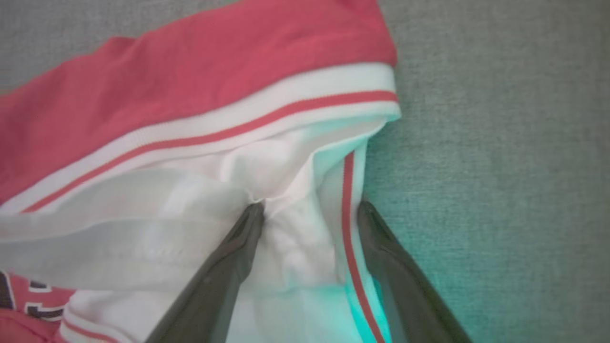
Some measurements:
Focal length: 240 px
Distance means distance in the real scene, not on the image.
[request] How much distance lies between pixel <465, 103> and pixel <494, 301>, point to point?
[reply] ~7.7 centimeters.
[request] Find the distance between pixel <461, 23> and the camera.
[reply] ~8.6 centimeters.
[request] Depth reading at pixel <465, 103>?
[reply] ~8.6 centimeters.
